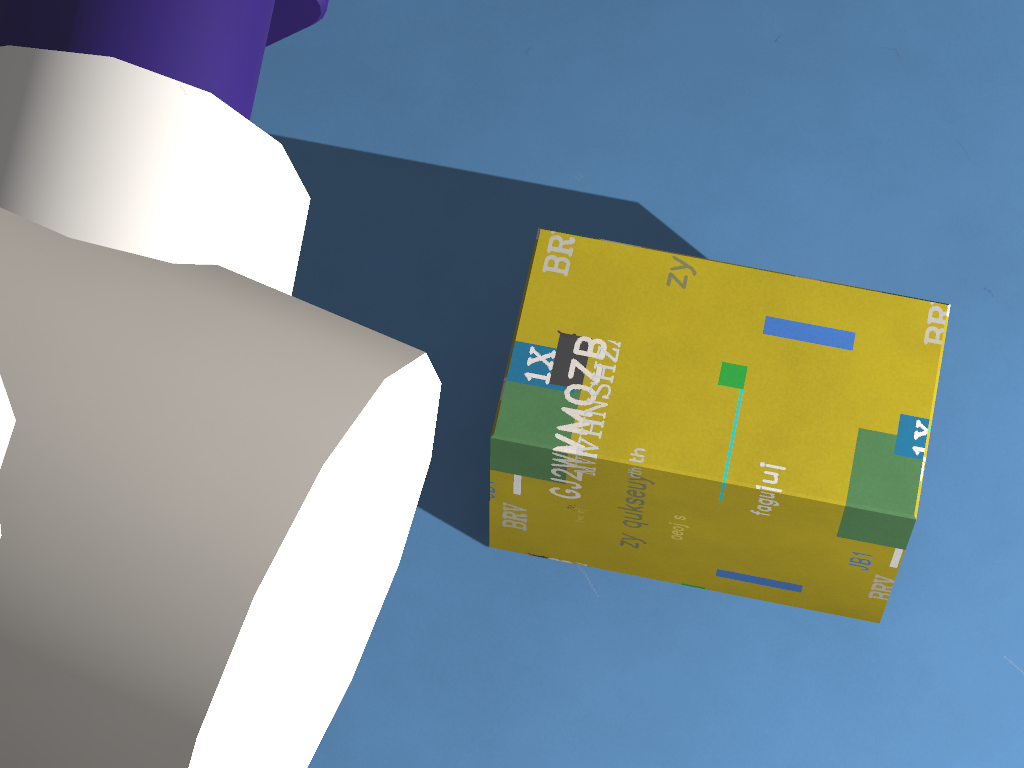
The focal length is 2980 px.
To fit around the box @ (x=714, y=424), the fingers should spread 0.117 metres.
